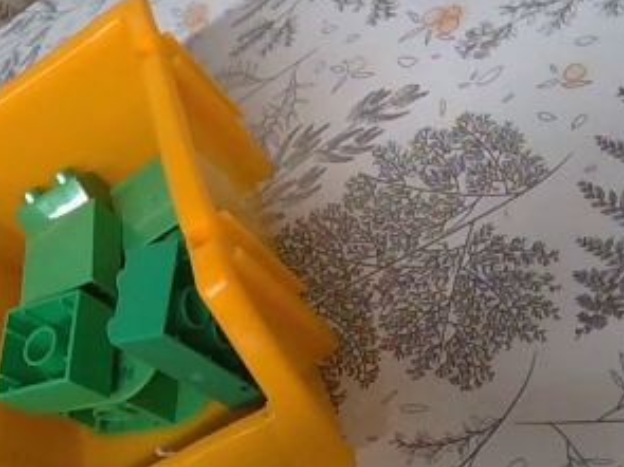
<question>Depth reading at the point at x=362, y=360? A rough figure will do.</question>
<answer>0.27m</answer>
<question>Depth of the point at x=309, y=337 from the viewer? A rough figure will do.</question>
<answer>0.26m</answer>
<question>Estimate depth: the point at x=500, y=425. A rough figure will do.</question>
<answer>0.24m</answer>
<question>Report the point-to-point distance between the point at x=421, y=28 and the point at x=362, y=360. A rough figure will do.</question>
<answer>0.14m</answer>
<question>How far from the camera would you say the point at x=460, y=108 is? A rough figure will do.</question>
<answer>0.31m</answer>
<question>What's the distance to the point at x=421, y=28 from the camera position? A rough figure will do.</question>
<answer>0.34m</answer>
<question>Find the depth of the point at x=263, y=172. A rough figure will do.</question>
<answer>0.33m</answer>
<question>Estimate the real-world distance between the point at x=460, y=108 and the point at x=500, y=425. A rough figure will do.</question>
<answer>0.12m</answer>
